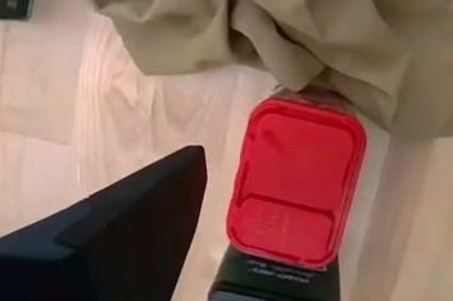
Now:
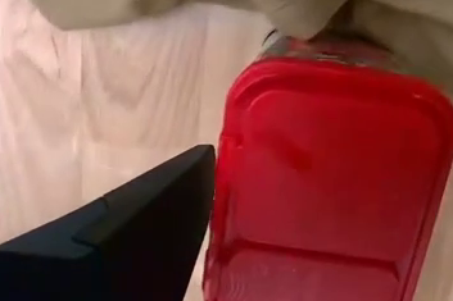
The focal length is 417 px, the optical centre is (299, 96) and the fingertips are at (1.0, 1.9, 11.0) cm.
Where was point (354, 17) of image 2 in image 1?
[330, 80]
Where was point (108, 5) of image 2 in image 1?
[182, 64]
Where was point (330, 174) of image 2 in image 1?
[298, 159]
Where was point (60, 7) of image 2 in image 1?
[152, 62]
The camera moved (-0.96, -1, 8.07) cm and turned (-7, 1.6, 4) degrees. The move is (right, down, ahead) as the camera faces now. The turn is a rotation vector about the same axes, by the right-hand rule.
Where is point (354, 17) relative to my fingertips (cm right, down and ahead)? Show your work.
In image 1: (330, 80)
Lens distortion: small
Corrected for the turn = (330, 80) rotated by (7, -1.6, -4) degrees = (316, 27)
Parallax in x = 316 - 354 = -38 px
Pixels from centre = 316 - 299 = 17 px
Depth = (focal length * move right - pixels from centre * move ahead) / parallax = (417 * (-0.96) - 17 * 8.07) / (-38) = (-400.32 - 137.19) / (-38) = -537.51 / (-38) = 14.1 cm
Right of the camera = (x - centre x) * depth / focal length = (354 - 299) * 14.1 / 417 = 1.9 cm
Down from the camera = (y - centre y) * depth / focal length = (17 - 96) * 14.1 / 417 = -2.7 cm
Offset = (right, down, depth) - fingertips = (1.9, -2.7, 14.1) - (1.0, 1.9, 11.0) = (0.9, -4.6, 3.1) cm
Would closing now pinch that exact spot? no
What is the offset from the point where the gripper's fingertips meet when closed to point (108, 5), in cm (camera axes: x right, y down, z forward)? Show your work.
In image 1: (182, 64)
Lens distortion: small
Corrected for the turn = (182, 64) rotated by (7, -1.6, -4) degrees = (164, 20)
Parallax in x = 164 - 108 = 56 px
Pixels from centre = 164 - 299 = -135 px
Depth = (focal length * move right - pixels from centre * move ahead) / parallax = (417 * (-0.96) - (-135) * 8.07) / 56 = (-400.32 - (-1089.45)) / 56 = 689.13 / 56 = 12.3 cm
Right of the camera = (x - centre x) * depth / focal length = (108 - 299) * 12.3 / 417 = -5.6 cm
Down from the camera = (y - centre y) * depth / focal length = (5 - 96) * 12.3 / 417 = -2.7 cm
Offset = (right, down, depth) - fingertips = (-5.6, -2.7, 12.3) - (1.0, 1.9, 11.0) = (-6.6, -4.6, 1.3) cm
Would closing now pinch that exact spot? no
